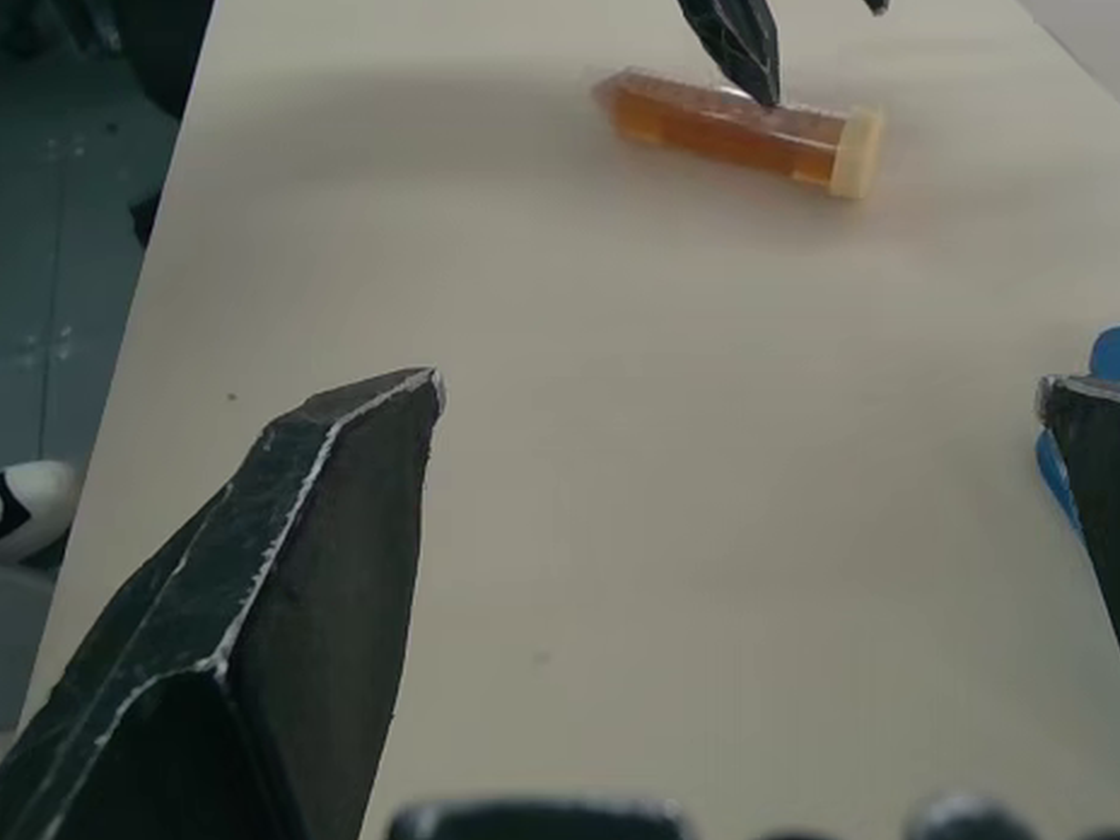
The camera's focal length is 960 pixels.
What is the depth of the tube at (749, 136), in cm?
36.2
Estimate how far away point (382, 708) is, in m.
0.080
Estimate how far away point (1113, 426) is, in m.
0.087
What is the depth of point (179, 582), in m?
0.060
